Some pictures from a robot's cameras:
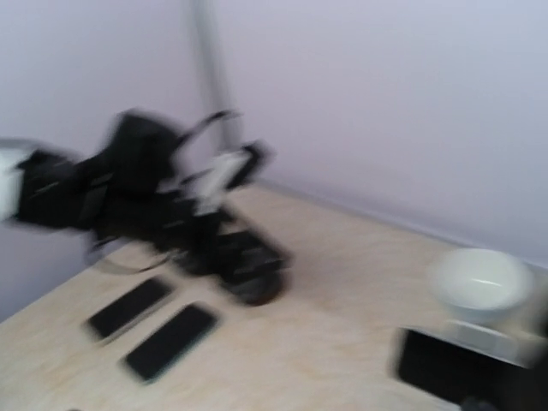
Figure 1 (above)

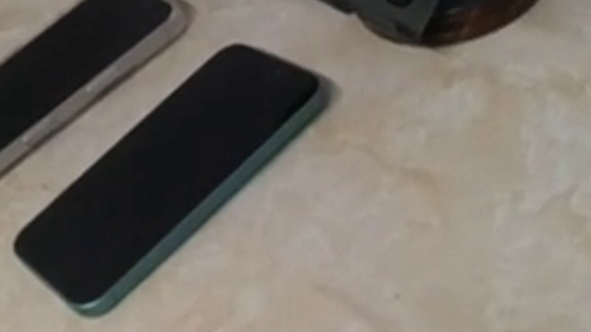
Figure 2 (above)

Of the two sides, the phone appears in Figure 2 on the left.
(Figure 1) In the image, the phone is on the left.
